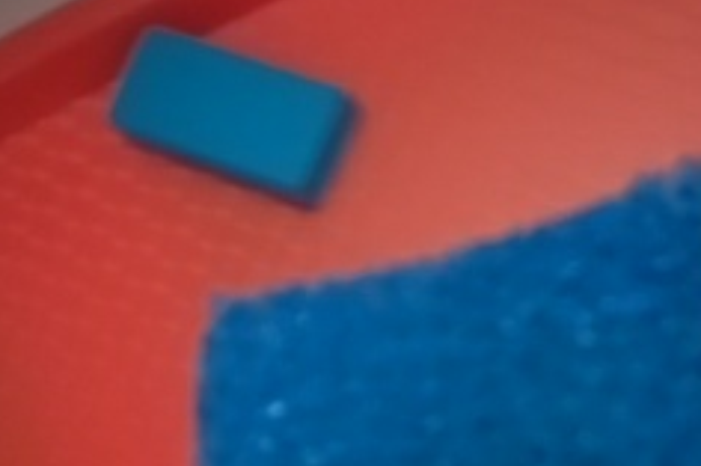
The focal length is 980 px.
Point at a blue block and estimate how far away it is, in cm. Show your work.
Position in the image: (203, 105)
Opposite edges: (212, 167), (252, 59)
Apparent size = √((252 − 212)² + (167 − 59)²) = 115 px
Actual size ≈ 3.0 cm
Depth = focal length × actual size ÷ apparent size = 980 × 3.0 ÷ 115 = 25.6 cm
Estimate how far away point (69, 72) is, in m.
0.27
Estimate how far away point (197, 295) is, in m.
0.26
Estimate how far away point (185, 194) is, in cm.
26.1
